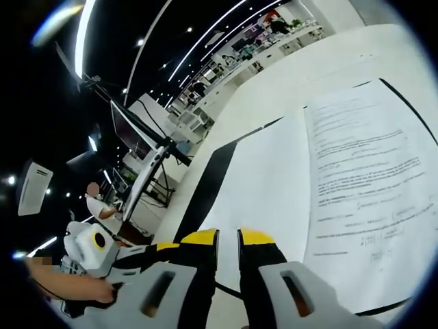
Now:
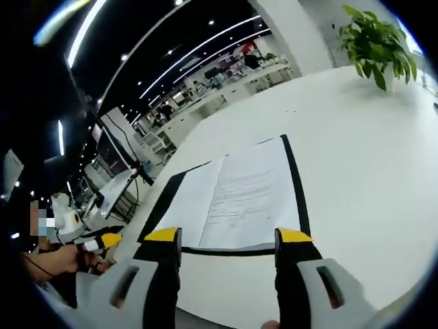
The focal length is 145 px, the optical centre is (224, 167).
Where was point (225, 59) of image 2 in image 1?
[251, 29]
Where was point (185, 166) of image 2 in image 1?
[235, 134]
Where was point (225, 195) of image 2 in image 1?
[341, 179]
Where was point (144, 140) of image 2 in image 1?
[180, 119]
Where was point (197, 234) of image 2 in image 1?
hidden
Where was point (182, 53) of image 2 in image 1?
[203, 29]
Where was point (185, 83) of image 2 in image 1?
[213, 59]
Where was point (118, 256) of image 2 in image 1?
hidden
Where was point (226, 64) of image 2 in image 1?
[252, 34]
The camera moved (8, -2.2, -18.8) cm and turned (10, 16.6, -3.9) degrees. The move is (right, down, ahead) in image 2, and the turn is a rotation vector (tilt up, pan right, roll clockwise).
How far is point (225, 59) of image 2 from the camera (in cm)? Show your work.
In image 1: (251, 29)
Lens distortion: too large to triangulate
Depth ≈ 401.3 cm
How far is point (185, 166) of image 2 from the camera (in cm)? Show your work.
In image 1: (235, 134)
Lens distortion: small
Without the rotation = (235, 134) rotated by (-10, -16.6, 3.9) degrees = (194, 159)
Shift in x = 194 - 185 = 9 px, too small to triangulate
Depth ≈ 60.5 cm
